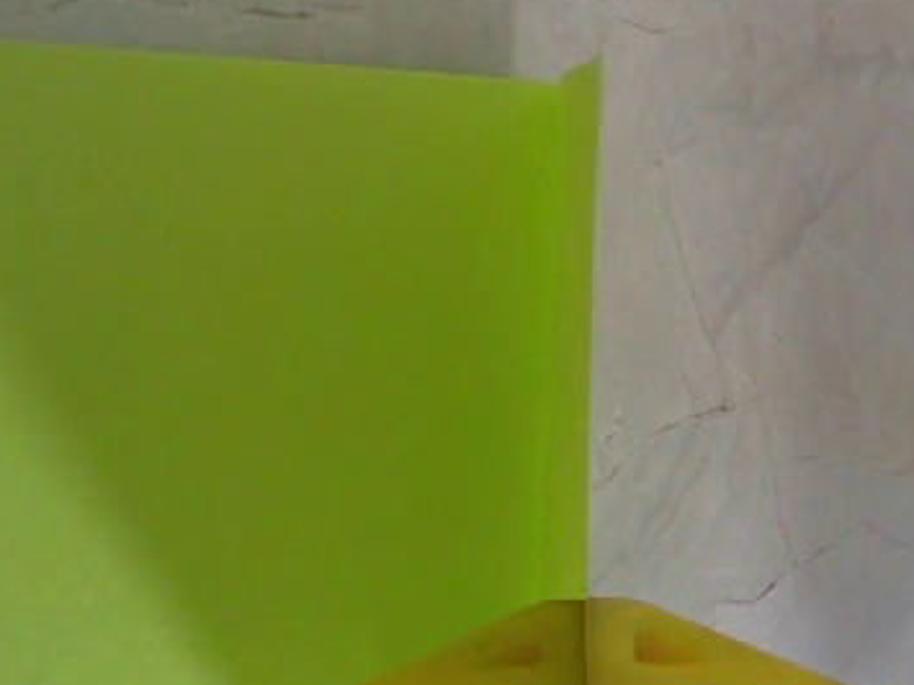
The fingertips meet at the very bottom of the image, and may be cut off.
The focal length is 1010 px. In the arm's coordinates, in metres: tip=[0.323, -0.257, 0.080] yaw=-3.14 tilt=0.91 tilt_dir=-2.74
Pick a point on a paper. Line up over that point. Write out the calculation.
Paper: at (227, 328)
Spot straight below the gripper: (250, 512)
Offset right in the image ≈ -0.001 m
Offset up in the image ≈ 0.024 m
Image right, in the arm's axes = (cos(yaw), sin(yaw)) = (cos(-3.14), sin(-3.14)) = (-1.000, -0.002)
Image up, in the arm's axes = (-sin(yaw), cos(yaw)) = (0.002, -1.000)
Move = offset right · image right + offset up · image up = -0.001 · (-1.000, -0.002) + 0.024 · (0.002, -1.000) = (0.001, -0.024) m
New position = tip + move = (0.323, -0.257) + (0.001, -0.024) = (0.324, -0.281) m
Length of the move = √(0.001² + (-0.024)²) = 0.024 m
Lined up before moving (within 0.02 m)? 0.024 ≥ 0.02, so no
